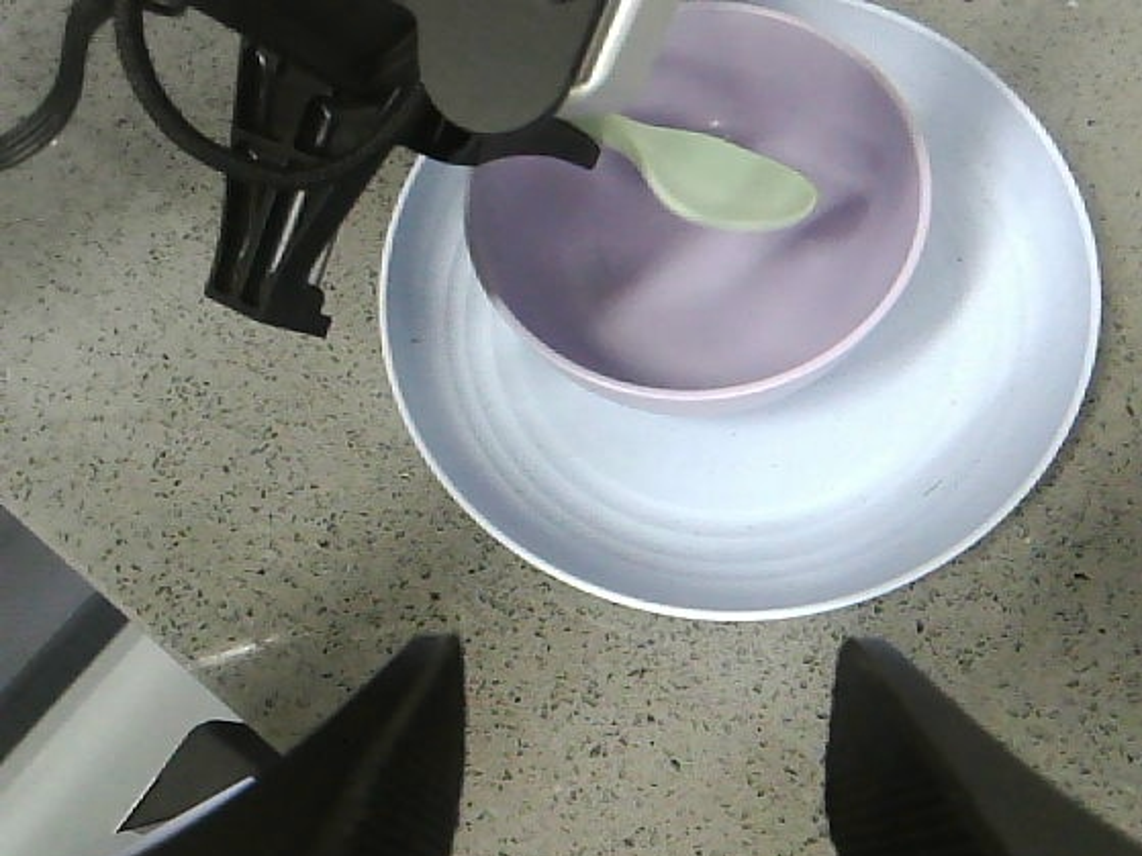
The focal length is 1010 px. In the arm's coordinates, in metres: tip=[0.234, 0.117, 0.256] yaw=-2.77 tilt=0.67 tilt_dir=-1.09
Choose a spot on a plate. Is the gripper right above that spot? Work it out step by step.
Plate: at (801, 505)
Spot straight below the gripper: (691, 741)
Error right in the picture ~ 0.035 m
Error up in the picture ~ 0.071 m
Picture right, in the arm's axes = (cos(yaw), sin(yaw)) = (cos(-2.77), sin(-2.77)) = (-0.932, -0.363)
Picture up, in the arm's axes = (-sin(yaw), cos(yaw)) = (0.363, -0.932)
Move = error right * picture right + error up * picture up = 0.035 * (-0.932, -0.363) + 0.071 * (0.363, -0.932) = (-0.007, -0.079) m
Goal = tip + move = (0.234, 0.117) + (-0.007, -0.079) = (0.227, 0.038) m
Length of the move = sqrt((-0.007)**2 + (-0.079)**2) = 0.079 m
Lined up (within 0.02 m)? 0.079 >= 0.02, so no
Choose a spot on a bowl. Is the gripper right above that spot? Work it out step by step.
Bowl: at (675, 315)
Spot straight below the gripper: (691, 741)
Error right in the picture ~ -0.005 m
Error up in the picture ~ 0.137 m
Picture right, in the arm's axes = (cos(yaw), sin(yaw)) = (cos(-2.77), sin(-2.77)) = (-0.932, -0.363)
Picture up, in the arm's axes = (-sin(yaw), cos(yaw)) = (0.363, -0.932)
Move = error right * picture right + error up * picture up = -0.005 * (-0.932, -0.363) + 0.137 * (0.363, -0.932) = (0.054, -0.126) m
Goal = tip + move = (0.234, 0.117) + (0.054, -0.126) = (0.288, -0.009) m
Length of the move = sqrt(0.054**2 + (-0.126)**2) = 0.137 m
Lined up (within 0.02 m)? 0.137 >= 0.02, so no
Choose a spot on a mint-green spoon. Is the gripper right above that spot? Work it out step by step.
Mint-green spoon: at (705, 178)
Spot straight below the gripper: (691, 741)
Error right in the picture ~ 0.006 m
Error up in the picture ~ 0.158 m
Picture right, in the arm's axes = (cos(yaw), sin(yaw)) = (cos(-2.77), sin(-2.77)) = (-0.932, -0.363)
Picture up, in the arm's axes = (-sin(yaw), cos(yaw)) = (0.363, -0.932)
Move = error right * picture right + error up * picture up = 0.006 * (-0.932, -0.363) + 0.158 * (0.363, -0.932) = (0.052, -0.149) m
Goal = tip + move = (0.234, 0.117) + (0.052, -0.149) = (0.286, -0.032) m
Length of the move = sqrt(0.052**2 + (-0.149)**2) = 0.158 m
Lined up (within 0.02 m)? 0.158 >= 0.02, so no
